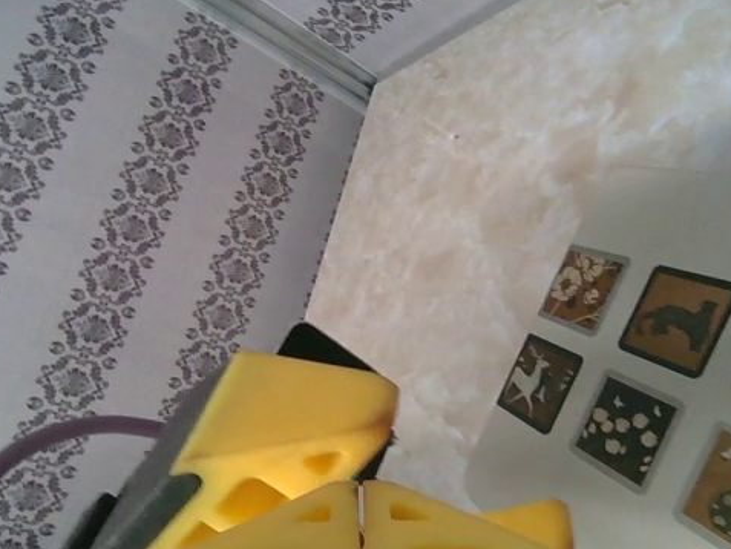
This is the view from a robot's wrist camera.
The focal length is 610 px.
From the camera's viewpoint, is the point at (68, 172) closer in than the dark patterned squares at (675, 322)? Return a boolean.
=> False
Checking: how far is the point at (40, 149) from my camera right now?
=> I'd estimate 63.0cm.
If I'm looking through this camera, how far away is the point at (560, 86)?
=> I'd estimate 48.3cm.
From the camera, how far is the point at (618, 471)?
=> It's roughly 23.6cm from the lens.
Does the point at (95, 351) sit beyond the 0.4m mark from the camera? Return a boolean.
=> True
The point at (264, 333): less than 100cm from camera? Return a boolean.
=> True
